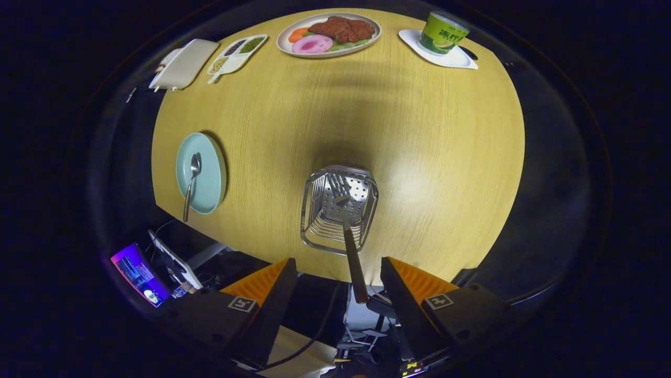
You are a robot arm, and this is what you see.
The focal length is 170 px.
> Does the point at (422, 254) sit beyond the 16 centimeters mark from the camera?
Yes.
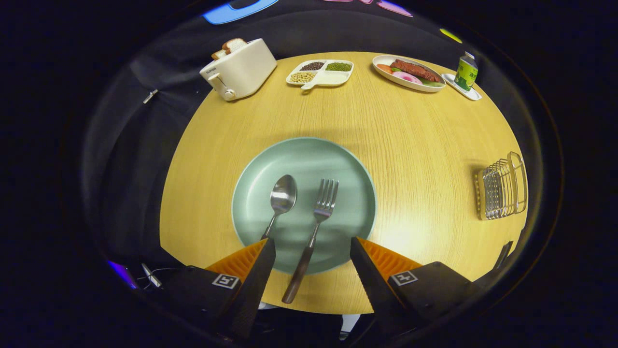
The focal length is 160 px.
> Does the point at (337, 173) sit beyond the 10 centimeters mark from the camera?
Yes.
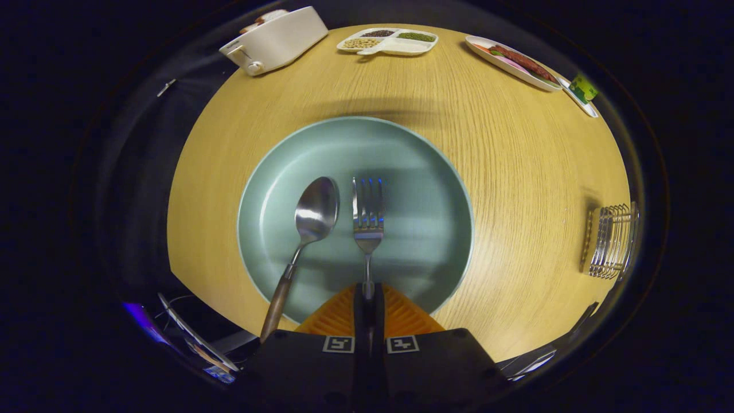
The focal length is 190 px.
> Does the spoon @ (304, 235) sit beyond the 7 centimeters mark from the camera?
Yes.
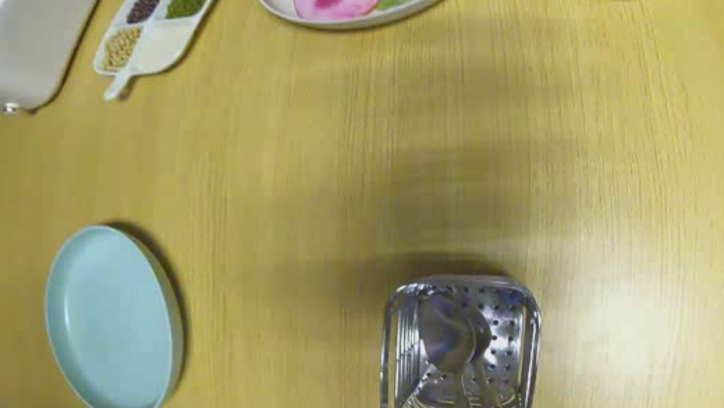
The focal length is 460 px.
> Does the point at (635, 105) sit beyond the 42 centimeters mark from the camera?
No.
